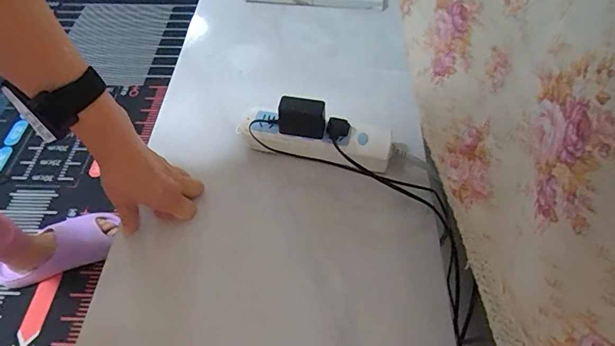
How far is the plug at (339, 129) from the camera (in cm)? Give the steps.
Edges: (326, 129), (350, 129)
True size ≈ 2.9 cm
Size in the image = 350 - 326 = 24 px
Focal length ≈ 410 px
Distance = focal length × true size / size in the image = 410 × 2.9 / 24 = 49.5 cm
